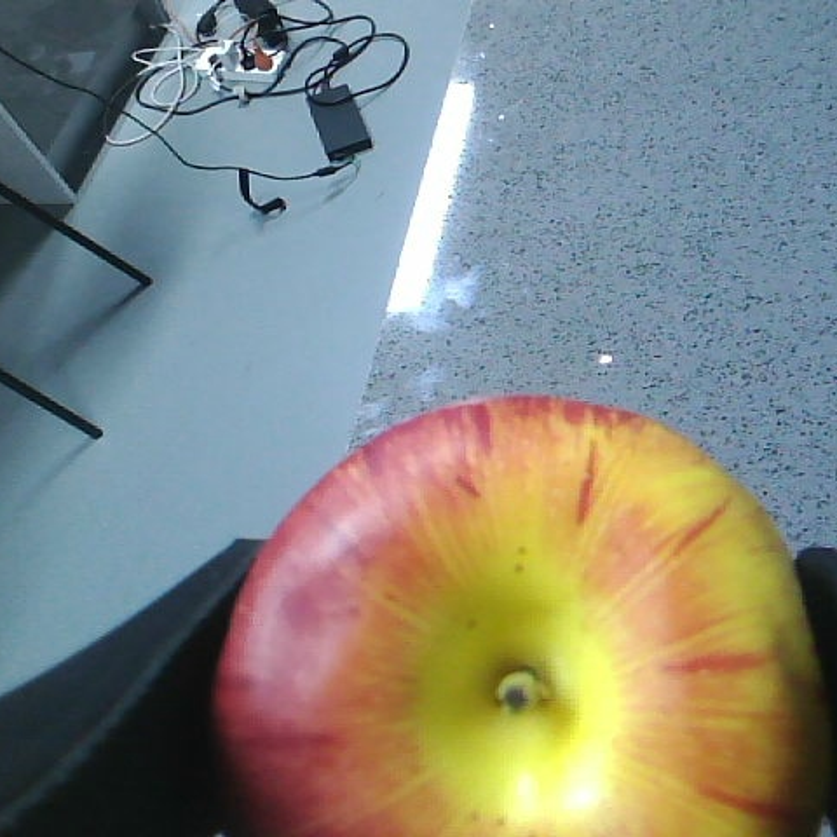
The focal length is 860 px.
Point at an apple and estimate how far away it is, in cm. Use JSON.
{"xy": [525, 619], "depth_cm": 9.3}
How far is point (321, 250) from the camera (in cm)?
171.8
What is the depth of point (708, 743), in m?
0.086
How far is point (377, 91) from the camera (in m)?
1.966
